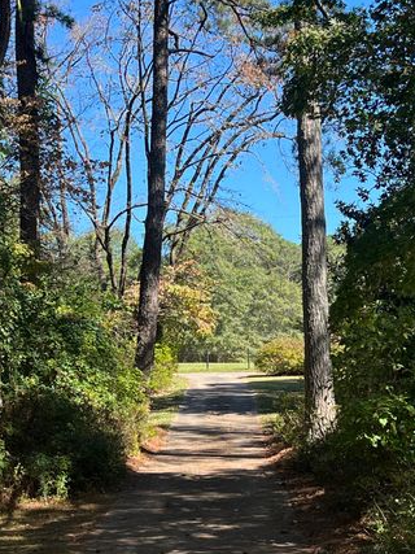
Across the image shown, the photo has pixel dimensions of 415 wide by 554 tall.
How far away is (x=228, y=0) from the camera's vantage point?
20.0 m

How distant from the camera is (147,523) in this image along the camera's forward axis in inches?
324

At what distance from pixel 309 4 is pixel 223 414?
14.1m

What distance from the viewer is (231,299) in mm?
66566

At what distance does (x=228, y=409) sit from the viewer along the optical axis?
71.6 ft

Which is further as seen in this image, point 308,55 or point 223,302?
point 223,302

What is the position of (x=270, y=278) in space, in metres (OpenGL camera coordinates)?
(6.74, -0.16, -75.88)

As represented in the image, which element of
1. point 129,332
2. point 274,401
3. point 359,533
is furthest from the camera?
point 274,401

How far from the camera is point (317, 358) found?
12.4 metres

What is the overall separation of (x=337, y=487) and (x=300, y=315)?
216 ft

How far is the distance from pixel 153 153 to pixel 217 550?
43.2 feet

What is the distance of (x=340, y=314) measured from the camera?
7551 mm

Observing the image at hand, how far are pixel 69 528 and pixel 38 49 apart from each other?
11048 mm

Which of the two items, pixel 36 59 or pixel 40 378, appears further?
pixel 36 59

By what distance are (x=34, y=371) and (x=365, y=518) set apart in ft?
17.3

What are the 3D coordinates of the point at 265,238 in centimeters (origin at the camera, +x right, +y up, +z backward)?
(212, 142, -2611)

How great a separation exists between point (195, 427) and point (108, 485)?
7640 mm

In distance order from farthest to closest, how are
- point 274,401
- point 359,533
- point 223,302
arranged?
point 223,302, point 274,401, point 359,533

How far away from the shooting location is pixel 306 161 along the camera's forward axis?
1279cm

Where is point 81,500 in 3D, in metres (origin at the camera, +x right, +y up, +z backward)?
(-1.71, -3.02, -9.53)

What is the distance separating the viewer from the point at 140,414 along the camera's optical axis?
14750 millimetres

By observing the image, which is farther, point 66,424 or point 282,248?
point 282,248

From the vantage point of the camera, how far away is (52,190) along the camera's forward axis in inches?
610
